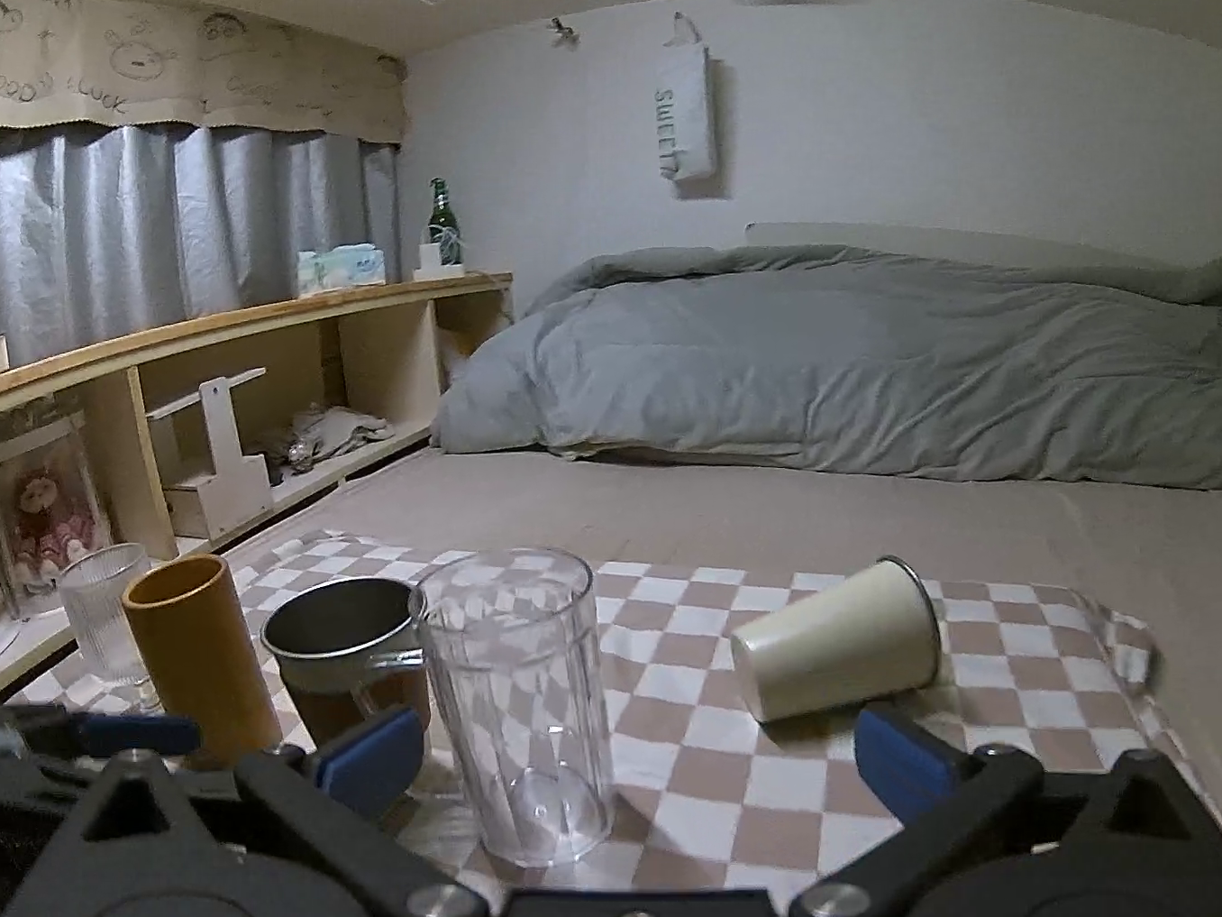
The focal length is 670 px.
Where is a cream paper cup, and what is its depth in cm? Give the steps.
Pixel: (867, 636)
Opposite edges: (823, 592), (849, 702)
Apparent span = sqrt((849 - 823)^2 + (702 - 592)^2) = 113 px
True span ≈ 6.4 cm
Distance from the camera = focal length * true span / apparent span = 670 * 6.4 / 113 = 37.9 cm
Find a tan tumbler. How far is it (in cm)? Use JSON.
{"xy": [186, 619], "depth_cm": 29.7}
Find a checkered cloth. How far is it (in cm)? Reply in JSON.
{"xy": [727, 799], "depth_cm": 31.8}
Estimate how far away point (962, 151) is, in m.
1.127
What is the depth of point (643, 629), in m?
0.476
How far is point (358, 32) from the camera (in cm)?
111.6
